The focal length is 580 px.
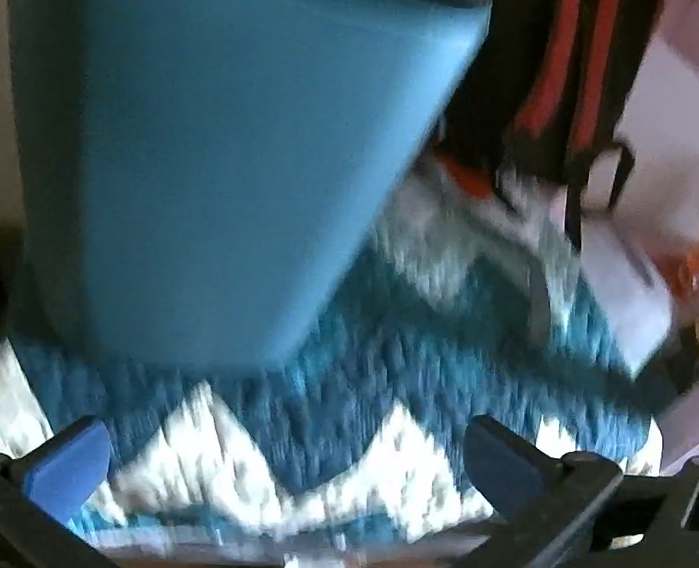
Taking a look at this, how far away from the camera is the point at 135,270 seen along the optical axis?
0.297m

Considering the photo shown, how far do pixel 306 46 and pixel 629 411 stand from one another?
0.491 m

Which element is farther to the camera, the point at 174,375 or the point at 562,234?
the point at 562,234

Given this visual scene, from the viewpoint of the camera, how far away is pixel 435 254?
1.955ft

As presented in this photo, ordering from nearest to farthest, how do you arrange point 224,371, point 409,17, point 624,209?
point 409,17, point 224,371, point 624,209

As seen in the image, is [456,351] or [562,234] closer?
[456,351]

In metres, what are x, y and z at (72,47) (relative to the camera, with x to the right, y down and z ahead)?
(-0.104, -0.092, 0.187)

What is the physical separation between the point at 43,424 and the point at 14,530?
1.028 ft

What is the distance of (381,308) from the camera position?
1.688 feet

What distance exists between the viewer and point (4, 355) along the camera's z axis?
1.154 ft

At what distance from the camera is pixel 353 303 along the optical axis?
508 millimetres

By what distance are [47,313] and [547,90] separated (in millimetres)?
583

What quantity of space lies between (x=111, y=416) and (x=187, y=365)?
66 millimetres

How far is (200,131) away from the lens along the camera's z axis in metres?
0.226

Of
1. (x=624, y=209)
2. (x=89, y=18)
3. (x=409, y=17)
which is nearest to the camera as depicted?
(x=89, y=18)

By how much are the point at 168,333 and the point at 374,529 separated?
0.901ft

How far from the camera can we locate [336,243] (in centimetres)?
31.5

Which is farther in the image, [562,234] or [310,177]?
[562,234]

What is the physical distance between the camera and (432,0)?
0.294 m

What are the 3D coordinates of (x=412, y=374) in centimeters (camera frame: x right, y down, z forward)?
(5.3, 7.5, 47.0)

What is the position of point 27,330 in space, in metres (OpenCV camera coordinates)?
(-0.231, 0.034, 0.366)

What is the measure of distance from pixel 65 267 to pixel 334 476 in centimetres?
23.6

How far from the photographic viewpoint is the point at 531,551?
0.214ft
